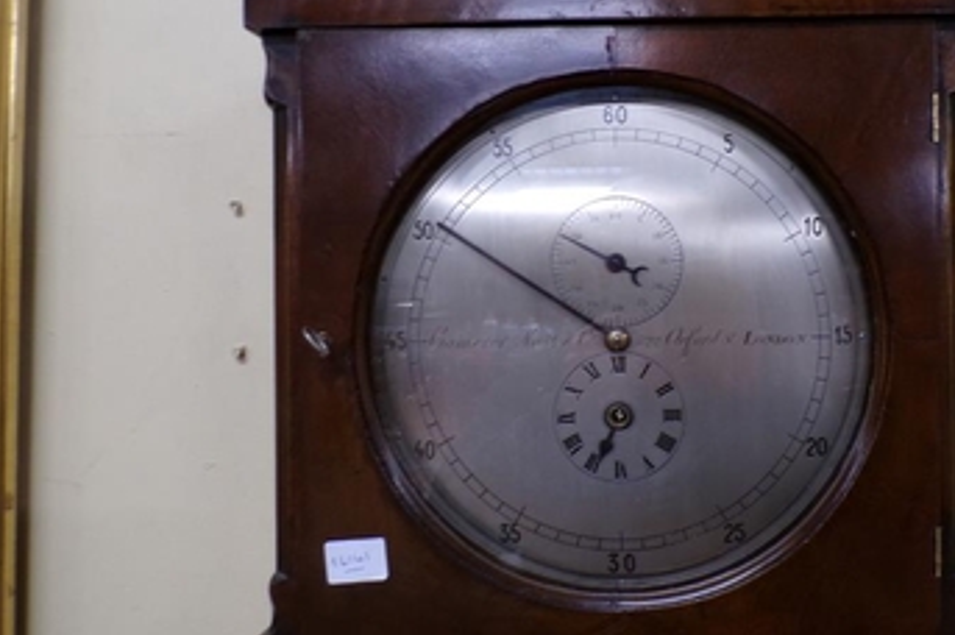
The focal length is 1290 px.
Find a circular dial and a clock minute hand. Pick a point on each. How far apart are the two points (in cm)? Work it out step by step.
Circular dial: at (622, 346), depth ~ 77.2 cm
Clock minute hand: at (522, 277), depth ~ 77.8 cm
Difference across the image ~ 7.3 cm
Depth difference = 77.8 - 77.2 = 0.6 cm
Straight-line distance = sqrt(difference across the image**2 + depth difference**2) = sqrt(7.3**2 + 0.6**2) = 7.3 cm
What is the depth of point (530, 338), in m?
0.78
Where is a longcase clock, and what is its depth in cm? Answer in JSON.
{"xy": [622, 302], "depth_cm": 77.5}
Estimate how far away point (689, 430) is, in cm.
77.4
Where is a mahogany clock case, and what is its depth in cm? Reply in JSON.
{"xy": [655, 9], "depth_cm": 77.0}
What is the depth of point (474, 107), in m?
0.78
